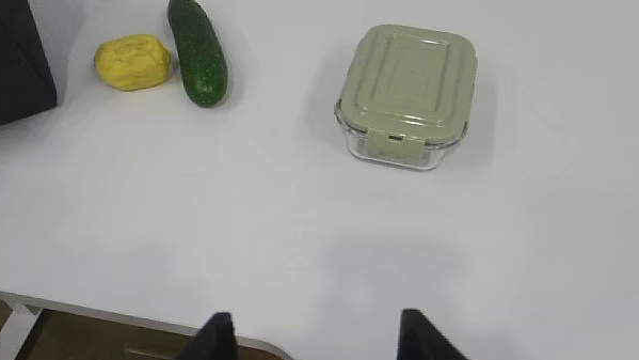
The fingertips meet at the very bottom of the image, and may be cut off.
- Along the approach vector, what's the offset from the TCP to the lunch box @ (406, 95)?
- 0.329 m
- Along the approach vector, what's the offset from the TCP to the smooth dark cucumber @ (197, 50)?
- 0.420 m
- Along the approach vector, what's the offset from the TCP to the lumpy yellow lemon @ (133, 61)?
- 0.411 m
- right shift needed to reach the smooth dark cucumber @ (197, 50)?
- no
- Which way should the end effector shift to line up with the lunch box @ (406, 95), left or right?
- right
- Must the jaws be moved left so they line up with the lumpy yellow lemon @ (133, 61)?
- yes
